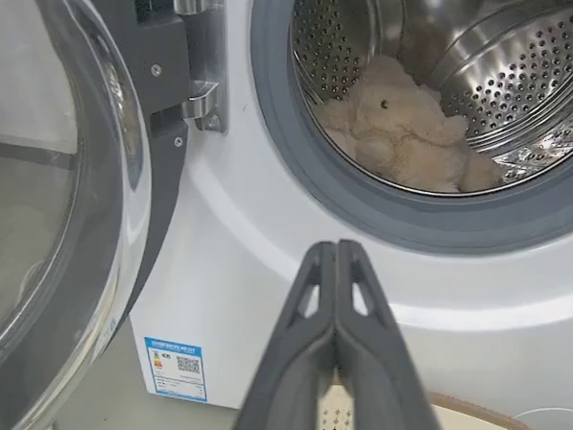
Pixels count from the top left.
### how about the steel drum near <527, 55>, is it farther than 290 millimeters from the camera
yes

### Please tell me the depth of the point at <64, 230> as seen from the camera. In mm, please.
296 millimeters or so.

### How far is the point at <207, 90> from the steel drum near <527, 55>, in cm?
Somewhere around 52.4 centimeters.

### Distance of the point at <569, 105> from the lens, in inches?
I'd estimate 26.0 inches.

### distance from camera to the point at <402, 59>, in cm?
It's roughly 69.0 centimeters from the lens.

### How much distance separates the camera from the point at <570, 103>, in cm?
66.0 centimeters, roughly.

